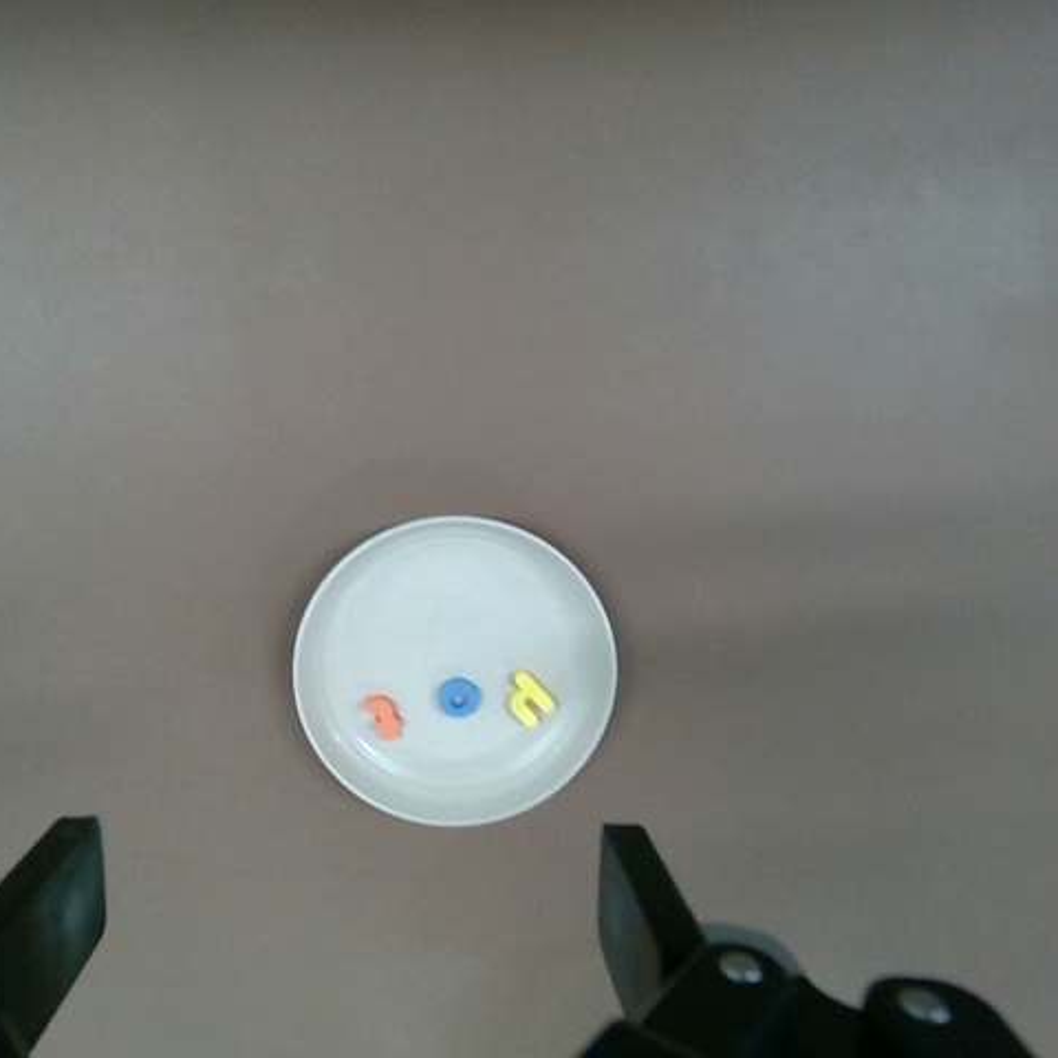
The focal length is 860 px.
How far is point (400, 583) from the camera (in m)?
0.534
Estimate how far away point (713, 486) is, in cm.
52.6
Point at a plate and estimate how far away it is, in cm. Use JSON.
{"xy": [441, 611], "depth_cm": 53.7}
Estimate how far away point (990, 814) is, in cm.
56.1
